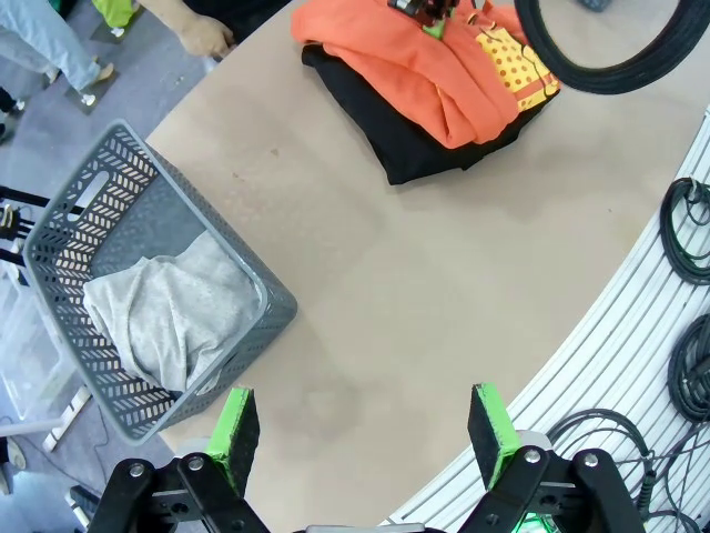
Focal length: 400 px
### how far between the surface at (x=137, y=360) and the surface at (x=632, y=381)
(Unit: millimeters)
Somewhere around 680 millimetres.

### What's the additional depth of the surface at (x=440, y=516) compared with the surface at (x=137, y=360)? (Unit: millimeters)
It's 169 millimetres farther away.

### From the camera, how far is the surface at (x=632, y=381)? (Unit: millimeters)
The depth is 507 millimetres.

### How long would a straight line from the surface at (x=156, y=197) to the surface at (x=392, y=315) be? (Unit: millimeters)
Just about 354 millimetres.

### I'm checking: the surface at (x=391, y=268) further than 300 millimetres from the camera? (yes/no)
yes

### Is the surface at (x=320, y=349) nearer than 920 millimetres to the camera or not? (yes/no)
yes

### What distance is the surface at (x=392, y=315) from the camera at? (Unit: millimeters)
437 millimetres.

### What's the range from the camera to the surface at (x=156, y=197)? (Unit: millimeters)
501 millimetres from the camera.

